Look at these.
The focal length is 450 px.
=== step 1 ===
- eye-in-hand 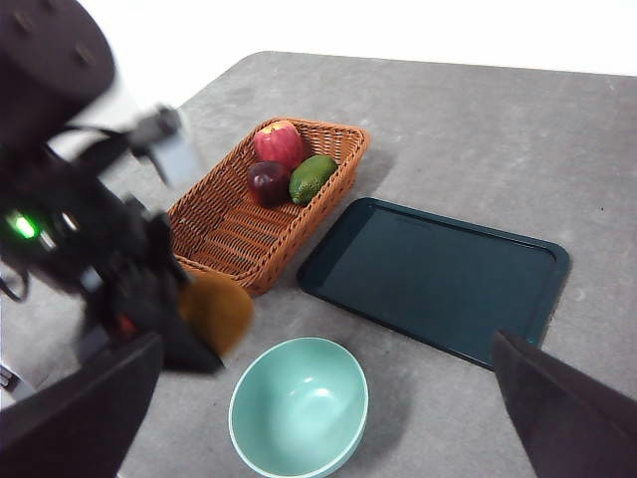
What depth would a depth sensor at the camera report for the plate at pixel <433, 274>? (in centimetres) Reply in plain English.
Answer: Estimated at 49.6 cm.
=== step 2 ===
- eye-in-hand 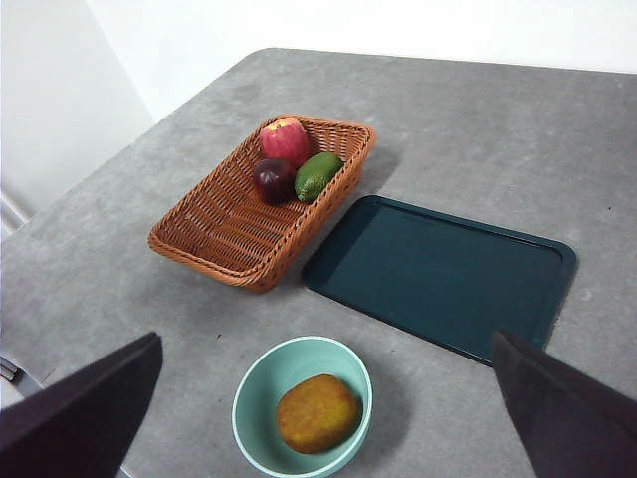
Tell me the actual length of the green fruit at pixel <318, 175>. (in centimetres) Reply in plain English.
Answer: It comes to about 7.6 cm.
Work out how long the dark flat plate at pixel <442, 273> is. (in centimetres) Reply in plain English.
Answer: I'd guess 27.1 cm.
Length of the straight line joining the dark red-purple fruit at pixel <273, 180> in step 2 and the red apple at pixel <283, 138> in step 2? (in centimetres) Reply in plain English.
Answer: Close to 7.1 cm.
